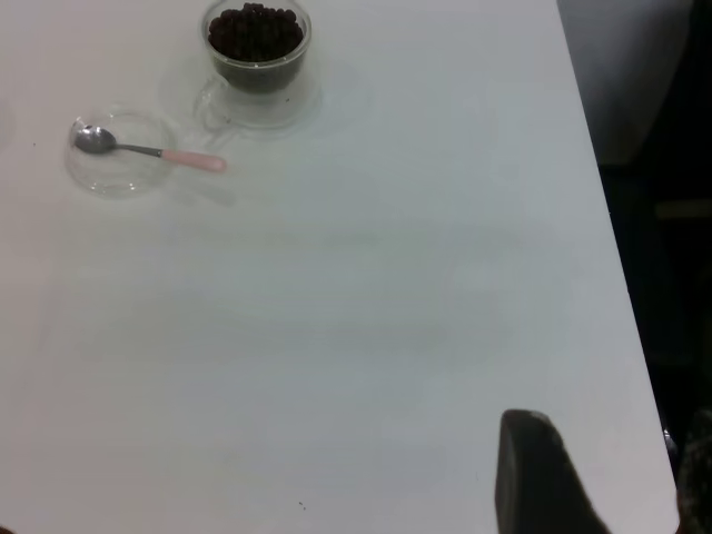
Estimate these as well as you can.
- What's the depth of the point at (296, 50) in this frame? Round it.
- 0.54 m.
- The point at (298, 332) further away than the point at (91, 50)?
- No.
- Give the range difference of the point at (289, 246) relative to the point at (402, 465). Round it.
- 0.08 m.
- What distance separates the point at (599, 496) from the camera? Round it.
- 0.45 m.
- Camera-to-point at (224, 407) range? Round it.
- 0.46 m.
